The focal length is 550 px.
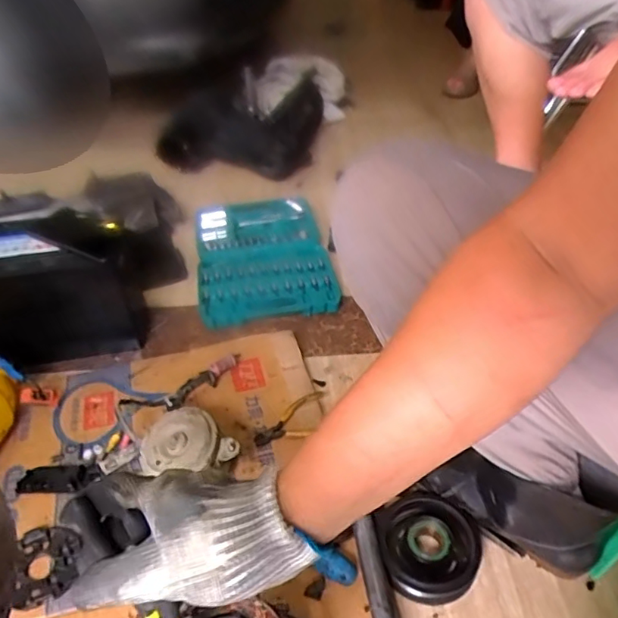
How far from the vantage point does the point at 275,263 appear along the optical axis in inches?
41.13

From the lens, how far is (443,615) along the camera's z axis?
1.915ft

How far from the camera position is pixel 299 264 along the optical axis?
1.064 m

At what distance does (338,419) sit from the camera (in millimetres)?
318

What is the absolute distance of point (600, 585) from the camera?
0.605m

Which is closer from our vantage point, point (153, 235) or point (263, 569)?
point (263, 569)

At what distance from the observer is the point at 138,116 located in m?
1.758

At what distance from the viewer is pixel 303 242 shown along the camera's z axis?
3.637 ft

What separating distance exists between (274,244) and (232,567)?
0.830 meters

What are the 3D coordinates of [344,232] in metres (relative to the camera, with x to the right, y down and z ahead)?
(0.030, -0.064, 0.460)

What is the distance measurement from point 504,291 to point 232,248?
818mm

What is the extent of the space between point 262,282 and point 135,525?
2.345 feet

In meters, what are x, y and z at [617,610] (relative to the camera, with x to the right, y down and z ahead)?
(0.332, 0.324, 0.588)

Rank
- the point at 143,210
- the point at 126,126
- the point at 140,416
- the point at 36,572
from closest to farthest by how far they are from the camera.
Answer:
the point at 36,572, the point at 140,416, the point at 143,210, the point at 126,126

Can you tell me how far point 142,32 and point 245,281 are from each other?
2.171 ft

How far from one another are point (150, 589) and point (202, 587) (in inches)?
1.13

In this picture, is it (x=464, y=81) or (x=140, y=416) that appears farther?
(x=464, y=81)

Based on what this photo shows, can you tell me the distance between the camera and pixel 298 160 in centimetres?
139.0

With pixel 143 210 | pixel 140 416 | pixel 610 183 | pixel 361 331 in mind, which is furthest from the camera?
pixel 143 210

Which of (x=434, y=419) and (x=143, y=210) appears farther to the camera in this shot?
(x=143, y=210)

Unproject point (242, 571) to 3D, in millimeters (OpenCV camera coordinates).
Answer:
(-35, 140, 291)

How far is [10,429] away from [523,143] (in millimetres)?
1052

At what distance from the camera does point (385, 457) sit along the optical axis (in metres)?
0.312
